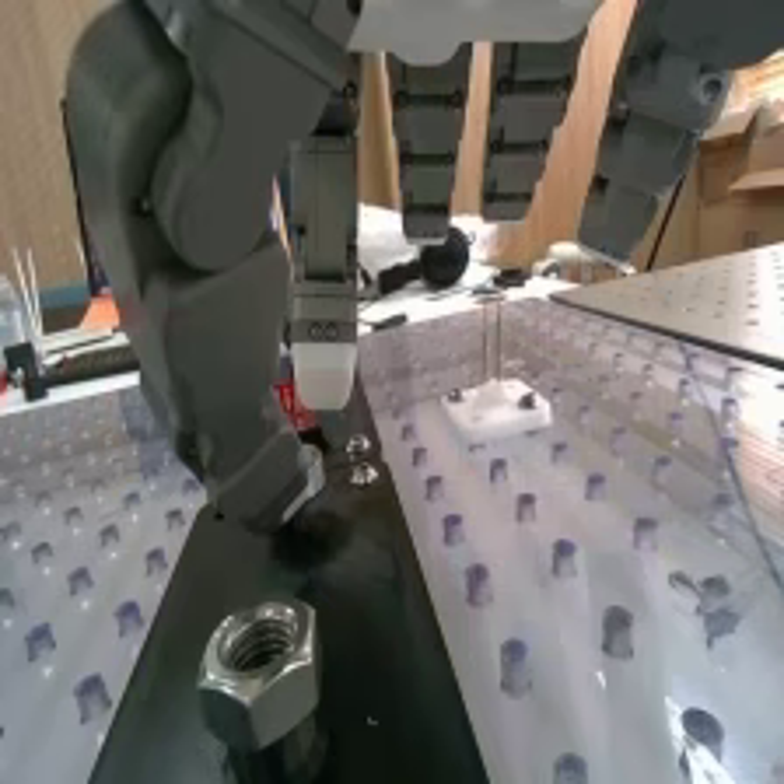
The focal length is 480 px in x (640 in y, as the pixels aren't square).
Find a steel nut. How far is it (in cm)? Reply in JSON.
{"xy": [260, 677], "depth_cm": 7.4}
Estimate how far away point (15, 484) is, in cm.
24.3
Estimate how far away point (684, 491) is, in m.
0.144
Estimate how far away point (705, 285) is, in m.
0.378
